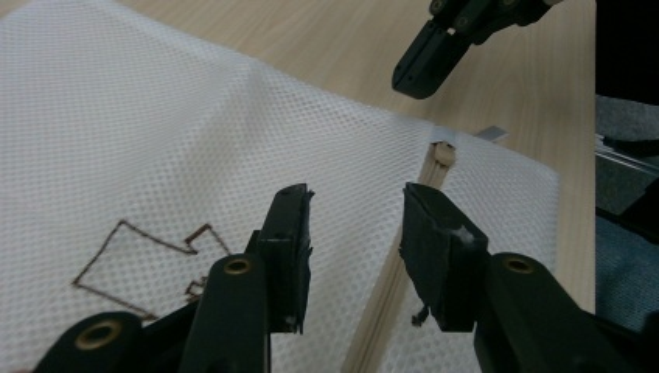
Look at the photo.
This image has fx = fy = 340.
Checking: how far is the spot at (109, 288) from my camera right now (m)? 0.154 metres.
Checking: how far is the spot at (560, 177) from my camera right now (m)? 0.219 metres.
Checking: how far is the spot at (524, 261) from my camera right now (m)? 0.068 metres.
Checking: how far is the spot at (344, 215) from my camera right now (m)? 0.190 metres.
